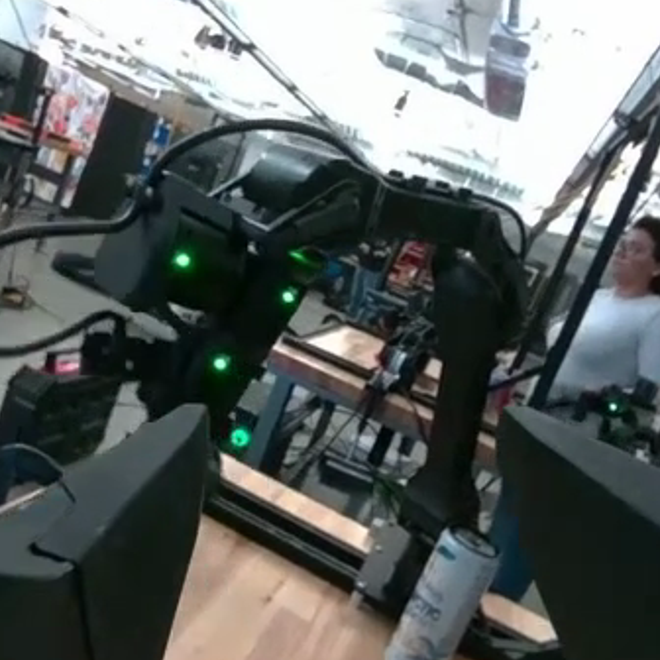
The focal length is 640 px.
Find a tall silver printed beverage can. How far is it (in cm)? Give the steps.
Pixel: (458, 574)
Opposite edges: (414, 593), (470, 621)
Apparent span = √((470 − 414)² + (621 − 593)²) = 63 px
Actual span ≈ 5.6 cm
Depth = focal length × actual span ÷ apparent span = 640 × 5.6 ÷ 63 = 56.9 cm
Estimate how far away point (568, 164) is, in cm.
490.9
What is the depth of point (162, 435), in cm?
9.0
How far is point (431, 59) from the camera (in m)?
4.978
